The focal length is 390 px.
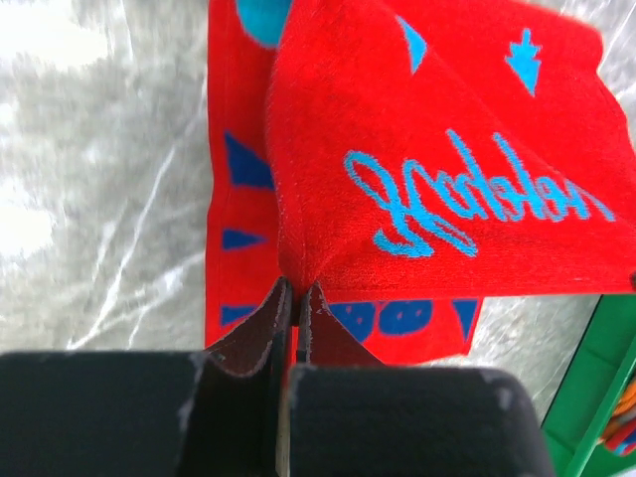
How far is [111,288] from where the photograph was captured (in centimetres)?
21.1

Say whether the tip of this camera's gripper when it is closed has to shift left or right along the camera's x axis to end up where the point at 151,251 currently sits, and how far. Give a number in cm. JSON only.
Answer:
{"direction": "left", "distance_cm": 8.5}

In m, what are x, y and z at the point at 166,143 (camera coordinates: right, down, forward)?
(-0.077, -0.050, 0.199)

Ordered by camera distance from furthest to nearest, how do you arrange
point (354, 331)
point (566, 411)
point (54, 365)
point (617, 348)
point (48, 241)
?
point (566, 411) > point (617, 348) > point (354, 331) > point (48, 241) > point (54, 365)

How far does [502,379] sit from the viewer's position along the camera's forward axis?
0.033m

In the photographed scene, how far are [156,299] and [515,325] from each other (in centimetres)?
35.6

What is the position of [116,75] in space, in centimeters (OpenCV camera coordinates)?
(-9.3, -7.7, 17.9)

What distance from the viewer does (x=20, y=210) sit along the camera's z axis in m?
0.180

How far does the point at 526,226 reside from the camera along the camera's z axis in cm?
20.4

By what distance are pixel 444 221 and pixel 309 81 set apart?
3.67 inches

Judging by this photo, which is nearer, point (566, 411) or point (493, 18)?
point (493, 18)

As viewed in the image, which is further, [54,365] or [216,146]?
[216,146]

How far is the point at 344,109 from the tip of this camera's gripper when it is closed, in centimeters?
9.2

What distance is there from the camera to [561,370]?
0.494 metres

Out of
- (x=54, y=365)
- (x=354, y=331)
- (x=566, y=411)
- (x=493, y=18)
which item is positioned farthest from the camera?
(x=566, y=411)

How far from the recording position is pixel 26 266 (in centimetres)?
18.9

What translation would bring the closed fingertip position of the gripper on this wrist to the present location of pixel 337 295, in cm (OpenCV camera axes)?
(1.4, 0.4, 0.5)

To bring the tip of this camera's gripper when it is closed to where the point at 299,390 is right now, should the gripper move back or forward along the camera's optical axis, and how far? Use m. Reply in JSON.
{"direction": "back", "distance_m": 0.117}

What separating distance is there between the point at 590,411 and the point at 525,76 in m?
0.431

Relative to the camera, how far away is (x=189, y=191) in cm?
21.2

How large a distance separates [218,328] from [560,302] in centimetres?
38.6

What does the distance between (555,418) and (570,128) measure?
1.392 ft

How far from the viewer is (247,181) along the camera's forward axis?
0.223 metres

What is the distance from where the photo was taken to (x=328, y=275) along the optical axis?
15.1 centimetres

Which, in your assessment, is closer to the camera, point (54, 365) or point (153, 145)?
point (54, 365)

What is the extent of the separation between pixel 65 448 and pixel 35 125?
0.626 ft

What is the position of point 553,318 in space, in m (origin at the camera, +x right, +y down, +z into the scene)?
(0.269, 0.088, 0.438)
